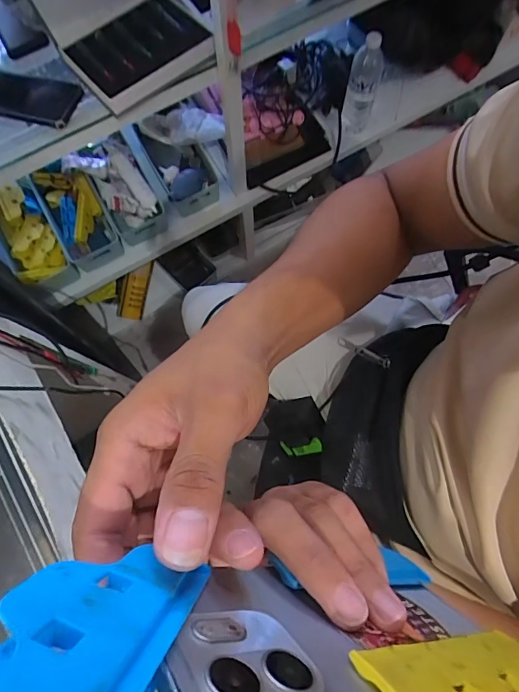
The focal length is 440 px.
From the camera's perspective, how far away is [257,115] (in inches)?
35.79

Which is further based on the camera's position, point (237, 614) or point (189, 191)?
point (189, 191)

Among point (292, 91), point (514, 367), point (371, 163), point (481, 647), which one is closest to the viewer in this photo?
point (481, 647)

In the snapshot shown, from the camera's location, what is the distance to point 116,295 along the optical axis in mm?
1055

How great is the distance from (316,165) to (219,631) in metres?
0.95

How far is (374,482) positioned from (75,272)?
2.270 ft

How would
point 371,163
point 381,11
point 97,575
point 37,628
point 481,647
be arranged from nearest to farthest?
point 37,628 → point 97,575 → point 481,647 → point 381,11 → point 371,163

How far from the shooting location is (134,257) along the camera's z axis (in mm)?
891

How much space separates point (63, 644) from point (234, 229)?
3.562 feet

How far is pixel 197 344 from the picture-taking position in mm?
226

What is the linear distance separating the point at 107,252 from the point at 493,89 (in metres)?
1.13

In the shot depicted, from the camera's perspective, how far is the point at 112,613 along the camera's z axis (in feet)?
0.43

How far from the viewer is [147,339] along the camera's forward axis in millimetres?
1177

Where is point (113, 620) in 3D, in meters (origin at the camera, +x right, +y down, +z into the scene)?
(-0.043, 0.080, 0.128)

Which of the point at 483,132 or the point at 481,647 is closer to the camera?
the point at 481,647

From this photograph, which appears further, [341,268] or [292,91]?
[292,91]

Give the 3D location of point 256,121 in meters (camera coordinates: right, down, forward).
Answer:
(-0.005, -0.467, 0.914)

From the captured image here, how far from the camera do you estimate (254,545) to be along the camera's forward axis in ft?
0.54

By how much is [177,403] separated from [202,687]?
0.11 m

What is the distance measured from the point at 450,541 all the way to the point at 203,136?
0.82 metres

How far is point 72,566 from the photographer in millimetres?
147

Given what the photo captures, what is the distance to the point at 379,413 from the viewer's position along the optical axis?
1.510 feet

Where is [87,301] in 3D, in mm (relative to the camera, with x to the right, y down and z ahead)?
(-416, -107, 1060)
